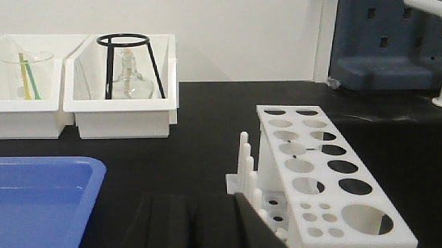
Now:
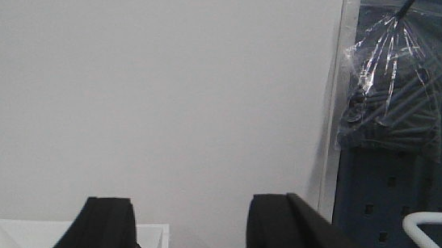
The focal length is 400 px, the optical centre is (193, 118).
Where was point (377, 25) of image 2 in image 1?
out of view
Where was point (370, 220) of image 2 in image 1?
[372, 25]
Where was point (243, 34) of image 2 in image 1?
out of view
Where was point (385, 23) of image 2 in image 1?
out of view
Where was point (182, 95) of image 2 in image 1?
out of view
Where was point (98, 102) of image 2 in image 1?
out of view
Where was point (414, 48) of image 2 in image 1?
out of view
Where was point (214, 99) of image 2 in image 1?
out of view
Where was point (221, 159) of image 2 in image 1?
out of view
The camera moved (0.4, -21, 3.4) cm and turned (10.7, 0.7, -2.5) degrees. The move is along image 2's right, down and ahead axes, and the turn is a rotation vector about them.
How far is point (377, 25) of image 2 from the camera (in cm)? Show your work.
Match in image 1: out of view, so can't triangulate
Estimated depth ≈ 68.8 cm
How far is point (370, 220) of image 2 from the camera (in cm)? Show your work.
Match in image 1: (372, 25)
Lens distortion: small
With the camera's turn undone = (372, 25) rotated by (-10.7, -0.7, 2.5) degrees = (364, 109)
Shift in y = 109 − 220 = -111 px
Pixels from centre = 109 − 118 = -9 px
Depth = (focal length × move down − pixels from centre × move ahead) / shift = (400 × (-21) − (-9) × 3.4) / (-111) = (-8400 − (-30.6)) / (-111) = -8369.4 / (-111) = 75.4 cm
